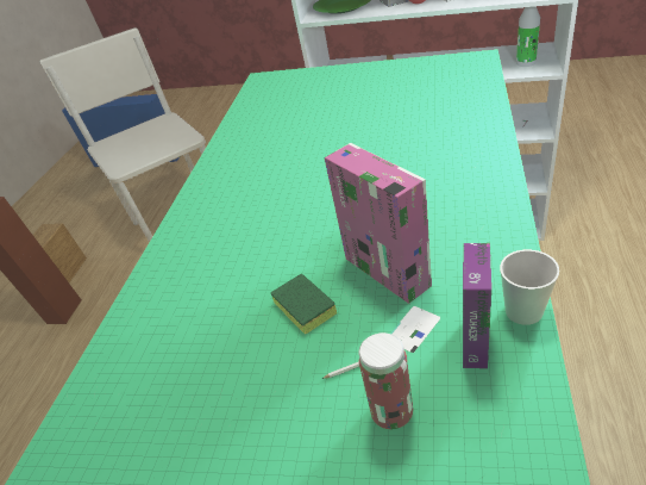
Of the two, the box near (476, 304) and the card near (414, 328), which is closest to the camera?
The box.

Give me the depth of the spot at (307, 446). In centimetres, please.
Approximately 70.7 cm.

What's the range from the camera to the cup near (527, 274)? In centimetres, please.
Approximately 80.6 cm.

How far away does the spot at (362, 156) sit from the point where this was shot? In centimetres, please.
Approximately 83.5 cm.

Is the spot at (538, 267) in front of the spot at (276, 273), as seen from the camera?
Yep.

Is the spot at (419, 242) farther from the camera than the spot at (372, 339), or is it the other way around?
The spot at (419, 242).

